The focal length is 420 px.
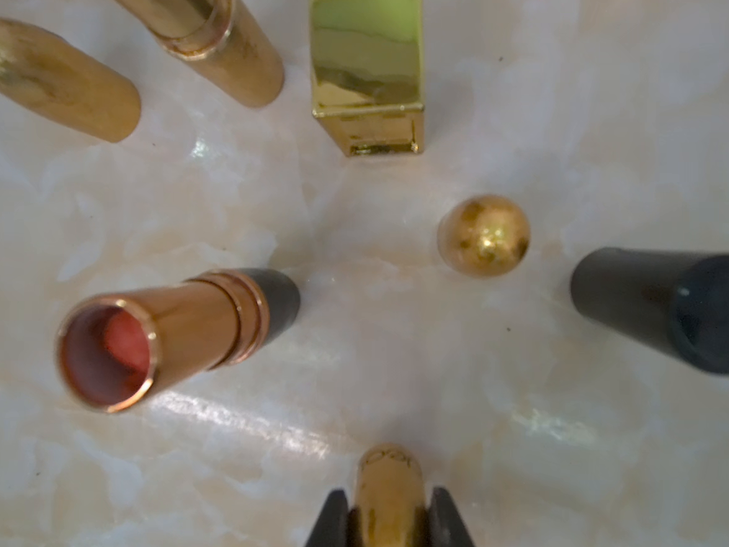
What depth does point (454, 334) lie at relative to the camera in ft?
0.391

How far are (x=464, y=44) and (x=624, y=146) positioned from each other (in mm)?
51

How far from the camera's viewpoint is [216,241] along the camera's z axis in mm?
128

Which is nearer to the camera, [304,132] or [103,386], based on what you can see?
[103,386]

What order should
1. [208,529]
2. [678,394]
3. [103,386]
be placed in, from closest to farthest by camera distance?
1. [103,386]
2. [678,394]
3. [208,529]

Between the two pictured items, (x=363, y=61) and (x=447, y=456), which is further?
(x=447, y=456)

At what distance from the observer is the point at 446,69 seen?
4.60 inches

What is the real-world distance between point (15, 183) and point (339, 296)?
107 mm

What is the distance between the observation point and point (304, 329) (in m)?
0.125

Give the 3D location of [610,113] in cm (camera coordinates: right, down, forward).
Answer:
(6.8, -4.1, 11.1)

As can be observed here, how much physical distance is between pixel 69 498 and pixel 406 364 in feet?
0.380

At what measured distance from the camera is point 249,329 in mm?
89

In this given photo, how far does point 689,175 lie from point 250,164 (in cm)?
12.3

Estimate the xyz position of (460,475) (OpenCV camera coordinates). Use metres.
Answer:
(0.028, 0.055, 0.120)

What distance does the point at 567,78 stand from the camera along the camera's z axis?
112 millimetres

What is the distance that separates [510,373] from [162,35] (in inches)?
4.44

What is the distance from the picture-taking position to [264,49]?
10.7 centimetres

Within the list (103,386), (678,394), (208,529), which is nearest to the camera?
(103,386)

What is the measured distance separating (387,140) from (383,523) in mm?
81

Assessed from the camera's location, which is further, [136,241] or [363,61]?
[136,241]

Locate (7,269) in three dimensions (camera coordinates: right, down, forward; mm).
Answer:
(-112, -1, 138)

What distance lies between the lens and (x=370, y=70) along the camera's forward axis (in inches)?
3.30

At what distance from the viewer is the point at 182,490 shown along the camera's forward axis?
0.132 m
